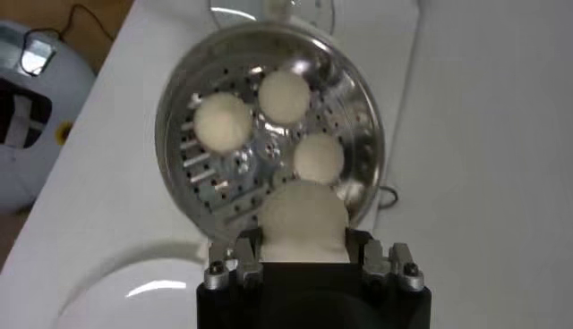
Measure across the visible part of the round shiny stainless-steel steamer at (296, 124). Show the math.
Real span ≈ 28.6 cm
Opposite edges: (156, 142), (378, 115)
Span in pixels = √((378 - 156)² + (142 - 115)²) = 224 px
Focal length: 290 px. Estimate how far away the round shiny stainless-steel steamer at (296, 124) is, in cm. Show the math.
Distance = focal length × real span / span in pixels = 290 × 28.6 / 224 = 37.0 cm
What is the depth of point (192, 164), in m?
0.386
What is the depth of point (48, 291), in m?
0.438
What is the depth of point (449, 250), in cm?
45.5
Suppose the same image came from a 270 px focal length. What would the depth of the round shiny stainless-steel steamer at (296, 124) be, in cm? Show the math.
Distance = focal length × real span / span in pixels = 270 × 28.6 / 224 = 34.5 cm
